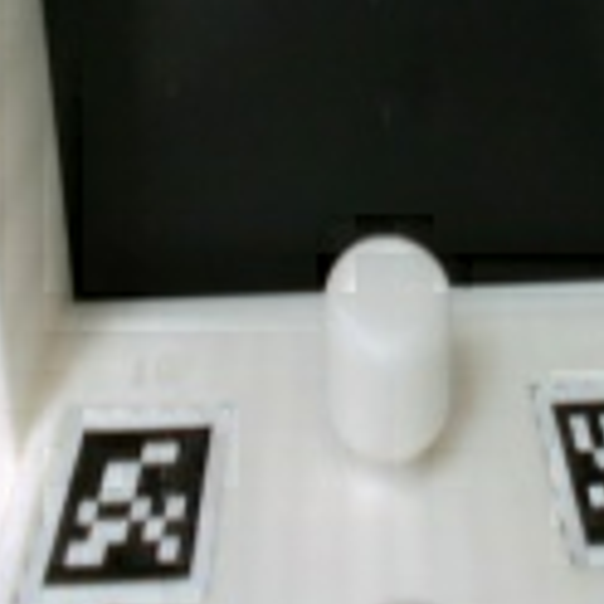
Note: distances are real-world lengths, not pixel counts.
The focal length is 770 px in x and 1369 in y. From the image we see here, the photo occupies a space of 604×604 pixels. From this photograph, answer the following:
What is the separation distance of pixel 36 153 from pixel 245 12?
0.119 ft

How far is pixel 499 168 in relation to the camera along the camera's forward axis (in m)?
0.137

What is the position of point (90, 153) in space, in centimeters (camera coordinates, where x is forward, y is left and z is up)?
(13.9, 3.6, 1.5)

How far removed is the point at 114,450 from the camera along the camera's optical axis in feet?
0.354

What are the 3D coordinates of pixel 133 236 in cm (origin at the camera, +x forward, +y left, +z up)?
(14.3, 3.0, 0.7)

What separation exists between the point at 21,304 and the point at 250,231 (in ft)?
0.128

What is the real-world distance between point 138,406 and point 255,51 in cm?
4.2

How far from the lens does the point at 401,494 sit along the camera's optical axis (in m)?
0.102

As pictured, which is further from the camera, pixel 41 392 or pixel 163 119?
pixel 163 119

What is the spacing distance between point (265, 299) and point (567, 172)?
5.8 cm

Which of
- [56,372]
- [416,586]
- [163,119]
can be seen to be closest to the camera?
[416,586]

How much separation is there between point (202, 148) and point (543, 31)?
0.200ft

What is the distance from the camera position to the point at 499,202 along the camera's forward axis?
5.47 inches

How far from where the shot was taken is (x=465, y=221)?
0.140 m

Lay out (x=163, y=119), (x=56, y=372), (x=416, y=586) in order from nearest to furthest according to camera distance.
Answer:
1. (x=416, y=586)
2. (x=56, y=372)
3. (x=163, y=119)

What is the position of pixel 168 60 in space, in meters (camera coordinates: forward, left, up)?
(0.135, 0.023, 0.023)

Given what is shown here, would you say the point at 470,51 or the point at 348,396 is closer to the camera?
the point at 348,396

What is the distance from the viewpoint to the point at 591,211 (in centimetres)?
13.9

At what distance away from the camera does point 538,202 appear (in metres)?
0.139

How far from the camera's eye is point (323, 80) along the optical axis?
0.441ft

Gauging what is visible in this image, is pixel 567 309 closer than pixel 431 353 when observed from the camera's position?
No

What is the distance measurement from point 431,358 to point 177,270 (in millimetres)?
55

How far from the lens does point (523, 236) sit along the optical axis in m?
0.140
